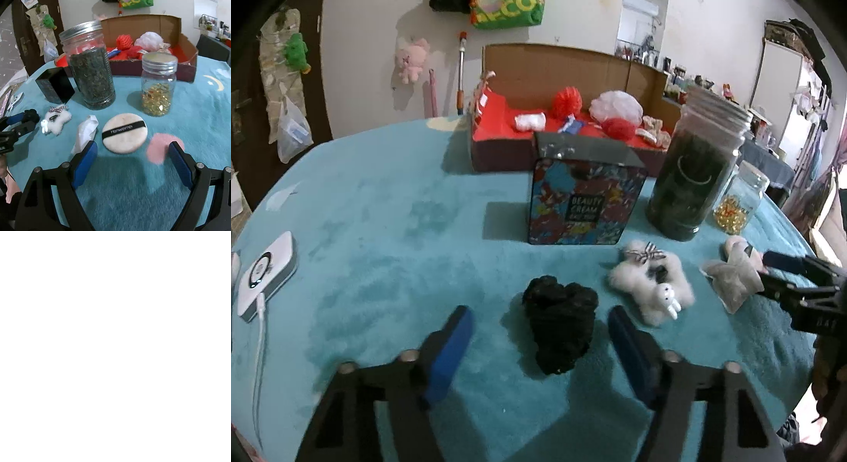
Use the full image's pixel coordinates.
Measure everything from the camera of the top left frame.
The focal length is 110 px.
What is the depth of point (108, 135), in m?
0.123
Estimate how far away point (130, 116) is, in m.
0.136
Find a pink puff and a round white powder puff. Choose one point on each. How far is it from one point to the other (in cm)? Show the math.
Pink puff: at (159, 149), depth: about 11.7 cm
Round white powder puff: at (124, 134), depth: about 12.1 cm
Gap across the image: about 4.4 cm
Depth gap = 12.1 - 11.7 = 0.4 cm
Total distance = sqrt(gap across the image^2 + depth gap^2) = sqrt(4.4^2 + 0.4^2) = 4.4 cm
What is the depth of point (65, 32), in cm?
7.9
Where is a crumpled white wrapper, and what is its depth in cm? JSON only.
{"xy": [87, 131], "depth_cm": 11.1}
